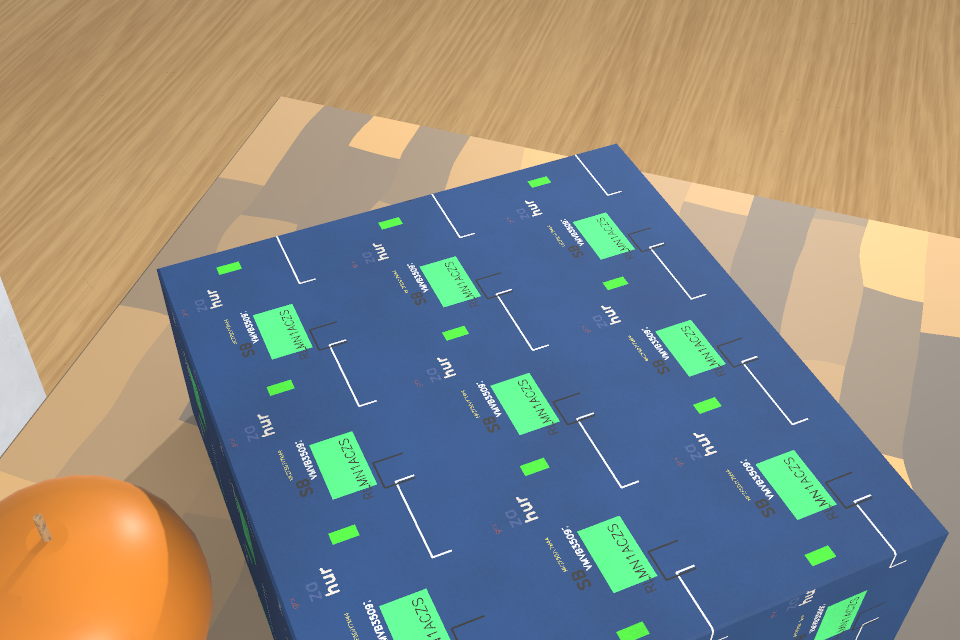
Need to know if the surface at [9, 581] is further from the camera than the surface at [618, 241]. No.
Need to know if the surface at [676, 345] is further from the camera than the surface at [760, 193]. No.
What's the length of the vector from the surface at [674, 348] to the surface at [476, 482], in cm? Approx. 8.3 cm.
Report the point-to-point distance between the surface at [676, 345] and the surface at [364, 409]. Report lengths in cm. Approx. 10.2 cm.
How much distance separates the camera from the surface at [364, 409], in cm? Approx. 35.9 cm.
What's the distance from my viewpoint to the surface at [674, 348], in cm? Approx. 37.8 cm.
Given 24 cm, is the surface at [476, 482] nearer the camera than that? No.
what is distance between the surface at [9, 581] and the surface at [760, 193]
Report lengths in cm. Approx. 150.2 cm.
